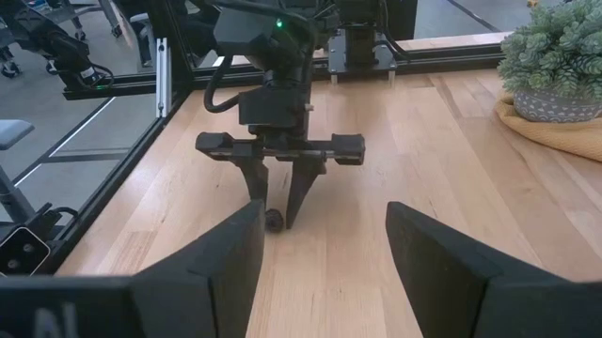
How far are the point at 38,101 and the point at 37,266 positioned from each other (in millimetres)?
3376

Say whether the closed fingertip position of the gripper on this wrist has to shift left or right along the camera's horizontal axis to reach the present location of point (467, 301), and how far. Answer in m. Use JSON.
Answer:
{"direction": "right", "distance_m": 0.025}

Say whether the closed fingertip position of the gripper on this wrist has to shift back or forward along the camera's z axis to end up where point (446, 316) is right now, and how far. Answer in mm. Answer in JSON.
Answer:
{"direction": "back", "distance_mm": 37}

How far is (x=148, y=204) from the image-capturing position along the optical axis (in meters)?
0.381

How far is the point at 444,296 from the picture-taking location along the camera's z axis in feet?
0.238

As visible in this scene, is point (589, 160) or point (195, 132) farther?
point (195, 132)

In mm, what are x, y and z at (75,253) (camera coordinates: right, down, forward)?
(-248, 96, 333)

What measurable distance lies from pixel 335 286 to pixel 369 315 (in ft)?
0.122

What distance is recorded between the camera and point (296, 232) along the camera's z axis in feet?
1.051

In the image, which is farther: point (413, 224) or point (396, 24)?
point (396, 24)

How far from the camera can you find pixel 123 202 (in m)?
0.390

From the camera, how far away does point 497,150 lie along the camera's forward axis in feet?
1.258

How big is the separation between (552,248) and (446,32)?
3.338m

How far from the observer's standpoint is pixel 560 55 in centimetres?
33.5

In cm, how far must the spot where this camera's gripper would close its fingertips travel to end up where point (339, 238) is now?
20.8

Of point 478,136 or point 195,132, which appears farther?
point 195,132

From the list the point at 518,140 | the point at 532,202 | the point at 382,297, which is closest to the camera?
the point at 382,297

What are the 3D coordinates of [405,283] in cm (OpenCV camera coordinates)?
(3.2, 3.6, 9.2)

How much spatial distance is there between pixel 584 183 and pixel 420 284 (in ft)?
1.205

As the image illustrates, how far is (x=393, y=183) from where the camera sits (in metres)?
0.361

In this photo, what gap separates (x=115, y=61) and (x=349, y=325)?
11.516 ft

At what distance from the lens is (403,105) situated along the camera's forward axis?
0.495m

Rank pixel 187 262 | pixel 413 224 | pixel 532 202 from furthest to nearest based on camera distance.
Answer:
pixel 532 202, pixel 413 224, pixel 187 262

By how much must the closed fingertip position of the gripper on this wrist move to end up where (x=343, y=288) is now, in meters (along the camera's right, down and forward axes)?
(0.028, 0.089, 0.158)

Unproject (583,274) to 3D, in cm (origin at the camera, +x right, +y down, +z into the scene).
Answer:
(23.8, 9.1, 25.2)

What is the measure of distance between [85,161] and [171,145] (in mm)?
1857

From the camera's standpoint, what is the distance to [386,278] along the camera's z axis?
0.884 ft
